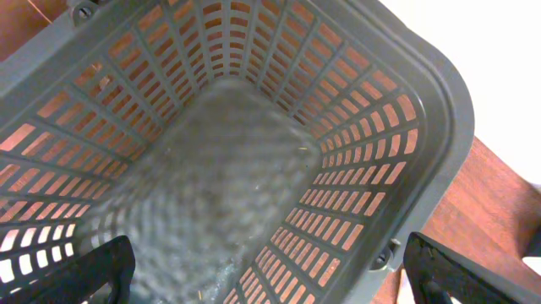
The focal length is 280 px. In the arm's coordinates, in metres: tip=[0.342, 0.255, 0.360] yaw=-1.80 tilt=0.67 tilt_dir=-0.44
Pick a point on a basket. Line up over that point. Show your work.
Basket: pixel (423, 169)
Going straight down, the gripper lands at: (236, 216)
Gap right in the picture: about 0.144 m
Gap up in the picture: about 0.046 m
Picture right, in the arm's axes = (cos(yaw), sin(yaw)) = (cos(-1.80), sin(-1.80)) = (-0.227, -0.974)
Picture up, in the arm's axes = (-sin(yaw), cos(yaw)) = (0.974, -0.227)
Move = gap right * picture right + gap up * picture up = 0.144 * (-0.227, -0.974) + 0.046 * (0.974, -0.227) = (0.012, -0.151) m
Target = tip + move = (0.342, 0.255) + (0.012, -0.151) = (0.354, 0.104) m
Distance to move = sqrt(0.012^2 + (-0.151)^2) = 0.151 m
Already lined up (within 0.02 m)? 0.151 >= 0.02, so no
